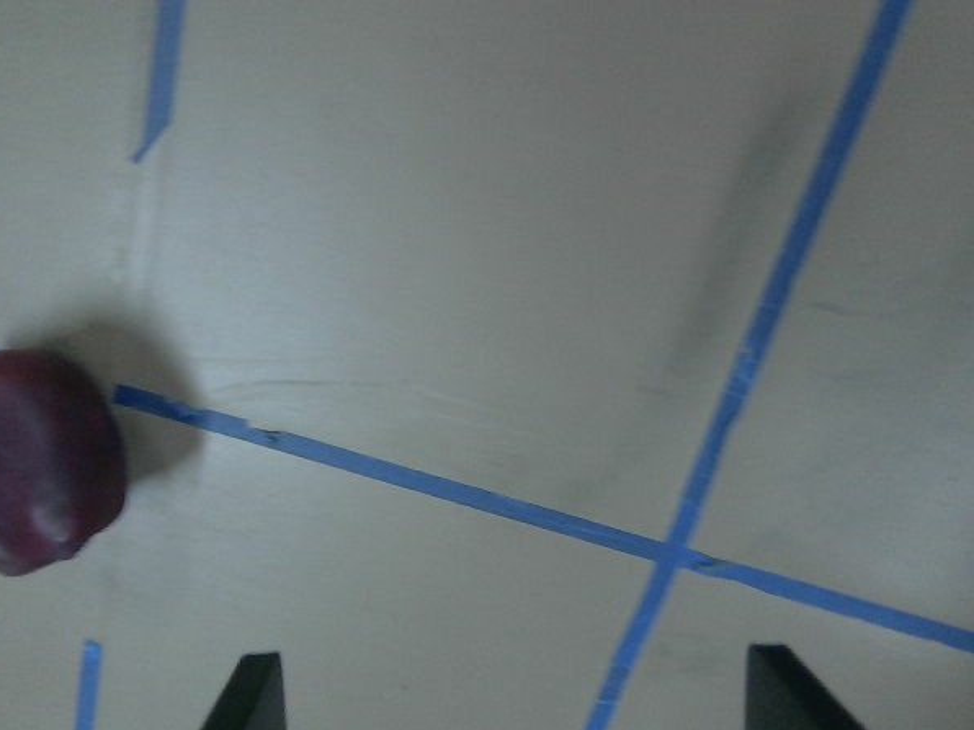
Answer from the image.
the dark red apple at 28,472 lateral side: left
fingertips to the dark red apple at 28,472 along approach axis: 0.129 meters
